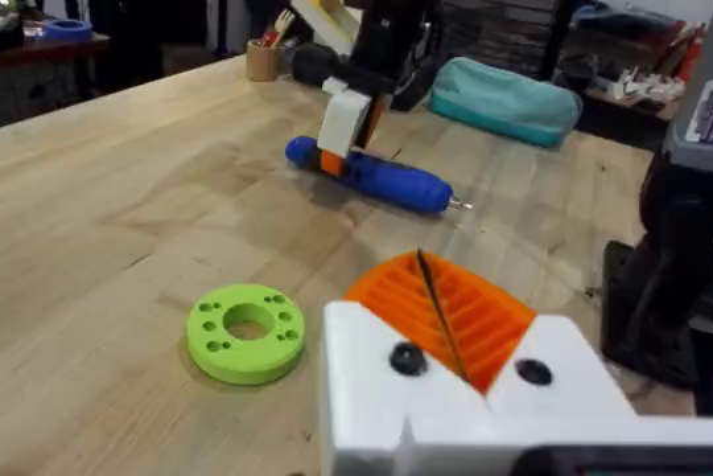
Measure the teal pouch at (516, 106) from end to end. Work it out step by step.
Real span ≈ 23.3 cm
Edges: (434, 81), (574, 124)
Span in pixels = sqrt((574 - 434)^2 + (124 - 81)^2) = 146 px
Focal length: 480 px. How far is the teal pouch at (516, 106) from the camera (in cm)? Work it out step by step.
Depth = focal length * real span / span in pixels = 480 * 23.3 / 146 = 76.6 cm
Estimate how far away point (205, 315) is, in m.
0.36
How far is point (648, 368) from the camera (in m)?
0.39
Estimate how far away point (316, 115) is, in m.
0.77
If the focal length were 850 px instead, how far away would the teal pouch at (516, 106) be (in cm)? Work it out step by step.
Depth = focal length * real span / span in pixels = 850 * 23.3 / 146 = 135.7 cm
